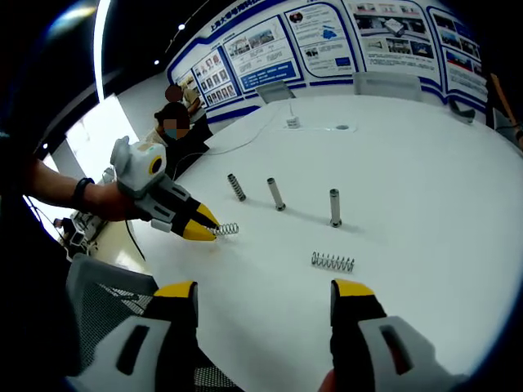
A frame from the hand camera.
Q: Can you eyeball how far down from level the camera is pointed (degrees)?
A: Roughly 36°
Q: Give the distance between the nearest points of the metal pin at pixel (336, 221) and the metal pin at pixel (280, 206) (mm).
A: Roughly 81 mm
